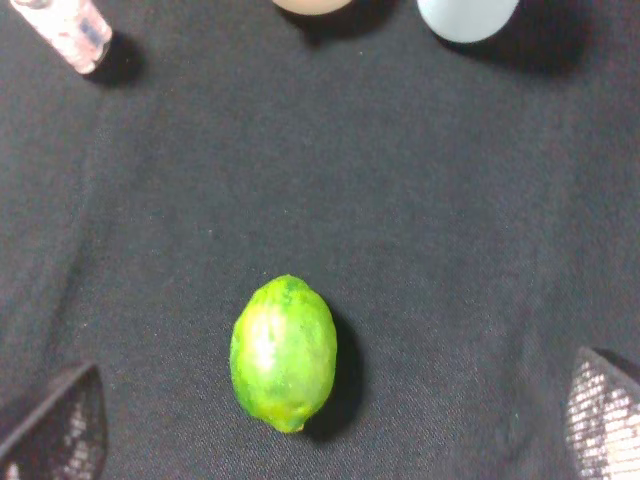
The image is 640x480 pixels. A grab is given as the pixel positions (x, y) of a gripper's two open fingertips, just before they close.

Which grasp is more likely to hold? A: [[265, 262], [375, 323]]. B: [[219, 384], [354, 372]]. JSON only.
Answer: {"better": "B", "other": "slips"}

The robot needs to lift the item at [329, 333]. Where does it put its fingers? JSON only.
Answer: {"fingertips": [[230, 314], [335, 408]]}

